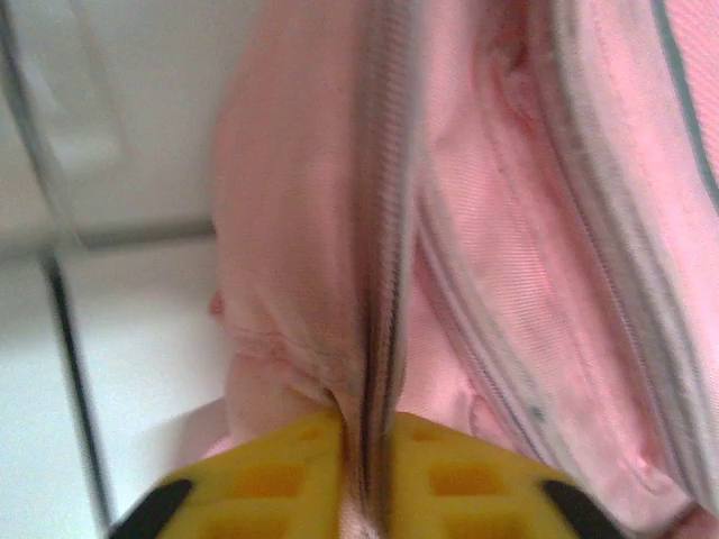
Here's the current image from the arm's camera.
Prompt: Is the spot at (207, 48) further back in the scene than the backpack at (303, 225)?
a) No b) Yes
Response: b

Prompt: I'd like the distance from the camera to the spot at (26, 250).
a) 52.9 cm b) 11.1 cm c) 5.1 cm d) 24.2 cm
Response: b

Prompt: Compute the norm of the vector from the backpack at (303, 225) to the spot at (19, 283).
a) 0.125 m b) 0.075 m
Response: b

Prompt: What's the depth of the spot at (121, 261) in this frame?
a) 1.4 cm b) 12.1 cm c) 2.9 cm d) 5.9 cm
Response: b

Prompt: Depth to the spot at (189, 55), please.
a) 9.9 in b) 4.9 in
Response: b

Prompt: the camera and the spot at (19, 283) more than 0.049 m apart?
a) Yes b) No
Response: a

